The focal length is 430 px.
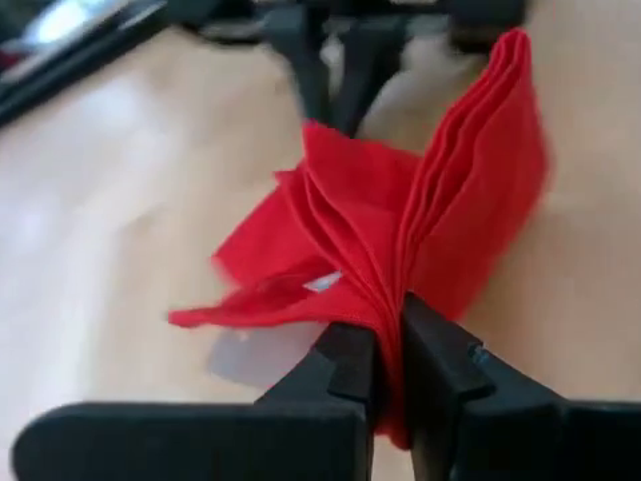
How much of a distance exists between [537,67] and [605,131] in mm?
62

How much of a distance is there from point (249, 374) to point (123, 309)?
121 millimetres

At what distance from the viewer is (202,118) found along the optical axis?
37.7cm

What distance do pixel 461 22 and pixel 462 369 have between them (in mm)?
186

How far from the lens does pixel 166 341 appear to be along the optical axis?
0.263 metres

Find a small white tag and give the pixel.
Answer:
(321,282)

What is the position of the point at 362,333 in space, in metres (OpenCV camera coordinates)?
(0.008, 0.017, 0.080)

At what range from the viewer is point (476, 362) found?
6.8 cm

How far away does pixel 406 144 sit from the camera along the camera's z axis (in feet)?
0.837

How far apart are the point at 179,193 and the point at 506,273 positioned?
0.805ft

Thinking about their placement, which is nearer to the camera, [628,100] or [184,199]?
[628,100]

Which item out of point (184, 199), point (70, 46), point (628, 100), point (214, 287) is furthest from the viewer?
point (70, 46)

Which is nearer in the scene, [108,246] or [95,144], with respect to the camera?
[108,246]

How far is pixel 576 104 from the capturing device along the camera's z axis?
0.218 metres

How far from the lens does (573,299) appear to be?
6.76 inches

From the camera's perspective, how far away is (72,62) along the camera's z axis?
21.65 inches

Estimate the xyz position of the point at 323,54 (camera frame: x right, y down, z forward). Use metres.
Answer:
(0.002, -0.102, 0.238)

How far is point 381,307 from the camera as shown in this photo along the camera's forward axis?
0.093 m
